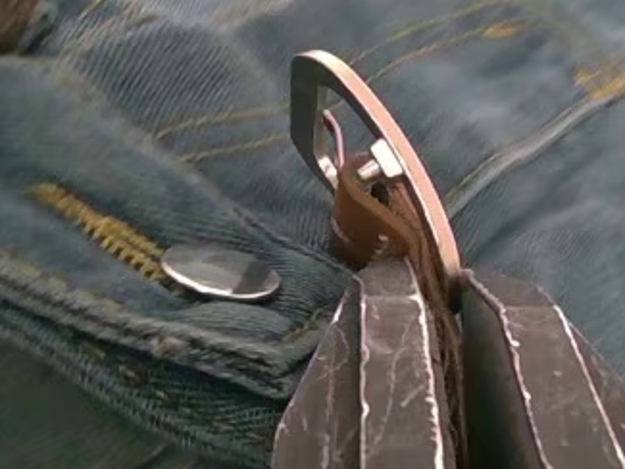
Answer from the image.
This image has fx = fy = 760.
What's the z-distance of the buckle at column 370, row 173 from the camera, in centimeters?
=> 10.3
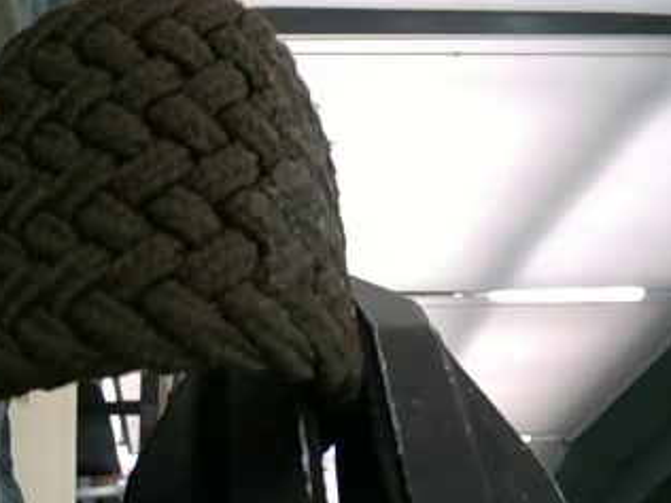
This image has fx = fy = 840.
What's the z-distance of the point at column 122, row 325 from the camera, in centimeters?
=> 6.1
